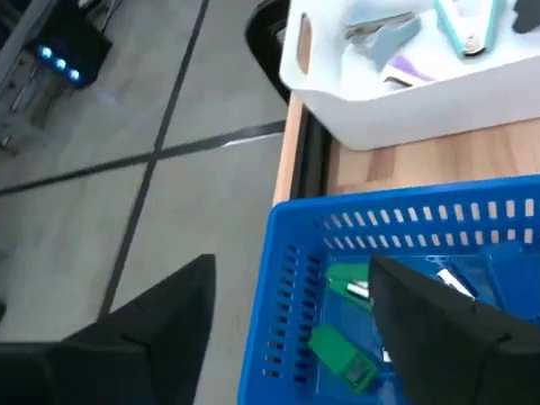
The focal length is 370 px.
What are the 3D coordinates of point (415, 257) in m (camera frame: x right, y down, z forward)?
(0.085, 0.032, 0.215)

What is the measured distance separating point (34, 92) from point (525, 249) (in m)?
3.613

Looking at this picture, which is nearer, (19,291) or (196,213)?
(196,213)

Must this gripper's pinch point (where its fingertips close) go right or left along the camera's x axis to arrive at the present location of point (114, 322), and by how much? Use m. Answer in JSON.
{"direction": "left", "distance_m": 0.035}

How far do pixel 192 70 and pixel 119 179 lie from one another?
79.2 centimetres

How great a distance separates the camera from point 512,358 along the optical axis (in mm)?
55

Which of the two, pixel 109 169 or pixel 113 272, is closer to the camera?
pixel 113 272

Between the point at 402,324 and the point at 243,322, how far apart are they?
3.984 ft

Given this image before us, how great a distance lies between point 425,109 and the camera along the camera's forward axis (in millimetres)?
218

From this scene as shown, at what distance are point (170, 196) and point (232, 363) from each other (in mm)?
874

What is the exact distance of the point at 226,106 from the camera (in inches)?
73.23

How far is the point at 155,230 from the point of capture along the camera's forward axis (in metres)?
1.687

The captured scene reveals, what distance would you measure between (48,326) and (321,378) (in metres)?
1.987

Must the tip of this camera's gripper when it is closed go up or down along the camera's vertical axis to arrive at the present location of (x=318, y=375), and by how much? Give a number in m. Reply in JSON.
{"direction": "down", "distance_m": 0.081}

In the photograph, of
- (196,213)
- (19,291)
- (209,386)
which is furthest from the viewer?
(19,291)

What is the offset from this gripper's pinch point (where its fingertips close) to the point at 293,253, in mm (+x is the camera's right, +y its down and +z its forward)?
(6, 10, 107)

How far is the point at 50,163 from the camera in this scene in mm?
2640

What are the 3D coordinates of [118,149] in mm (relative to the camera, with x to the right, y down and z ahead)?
(-934, -329, 2222)

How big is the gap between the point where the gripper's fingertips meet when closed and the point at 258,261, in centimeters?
122.7

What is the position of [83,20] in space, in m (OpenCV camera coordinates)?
(-1.512, -1.474, 2.906)

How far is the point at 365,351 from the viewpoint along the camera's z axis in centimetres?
20.2

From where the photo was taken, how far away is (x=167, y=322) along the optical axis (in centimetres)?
6.5

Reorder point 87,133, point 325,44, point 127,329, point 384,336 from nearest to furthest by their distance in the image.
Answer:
point 127,329 < point 384,336 < point 325,44 < point 87,133

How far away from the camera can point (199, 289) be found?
0.084 meters

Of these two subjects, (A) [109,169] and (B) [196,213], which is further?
(A) [109,169]

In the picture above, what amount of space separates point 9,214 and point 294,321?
3.074m

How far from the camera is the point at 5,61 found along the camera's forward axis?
2.606 metres
